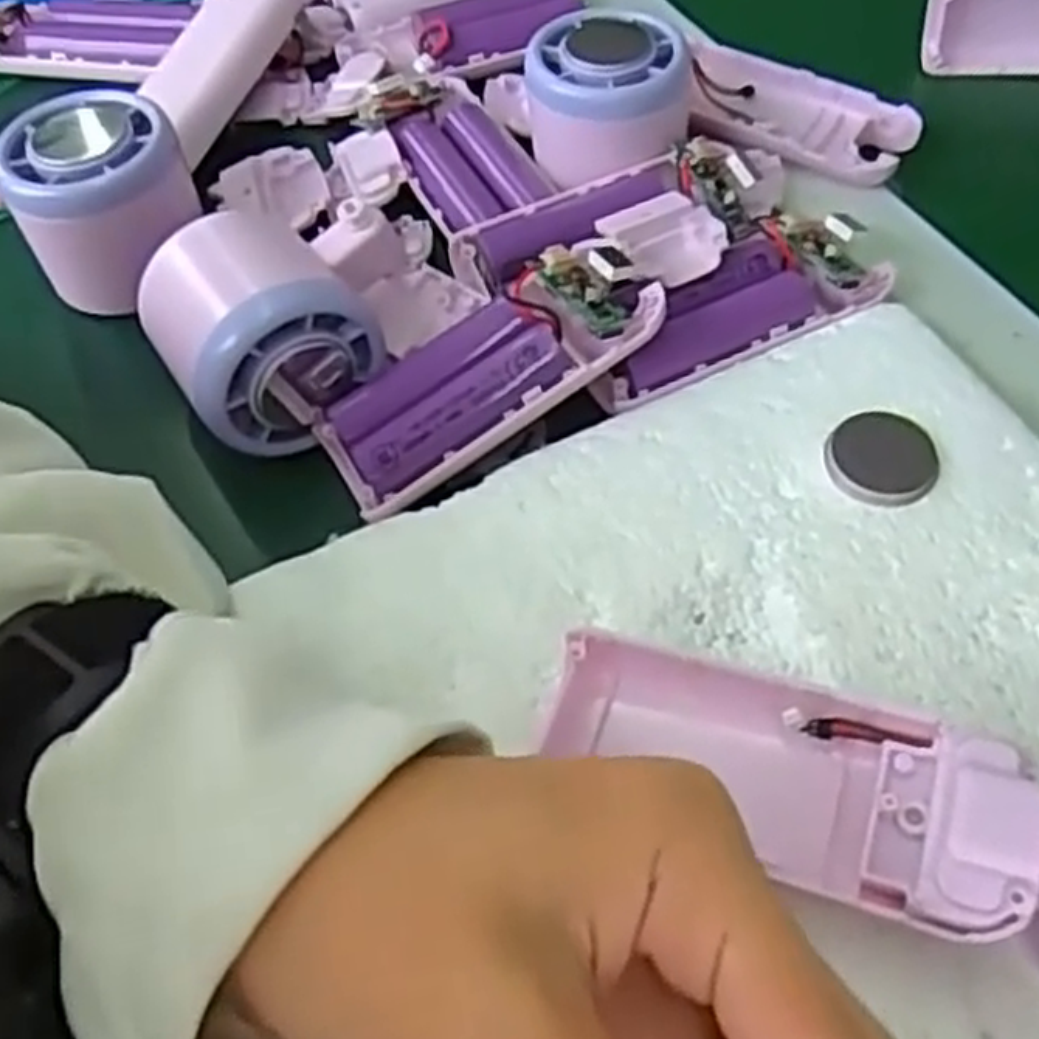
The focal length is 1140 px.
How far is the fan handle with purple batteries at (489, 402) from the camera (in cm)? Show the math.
Edges: (347, 488), (659, 285)
Actual span ≈ 10.9 cm
Span in the image = √((659 − 347)² + (488 − 285)²) = 372 px
Distance = focal length × actual span / span in the image = 1140 × 10.9 / 372 = 33.4 cm
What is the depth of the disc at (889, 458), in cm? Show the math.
Edges: (824, 457), (939, 457)
Actual span ≈ 3.2 cm
Span in the image = 939 − 824 = 115 px
Distance = focal length × actual span / span in the image = 1140 × 3.2 / 115 = 31.7 cm
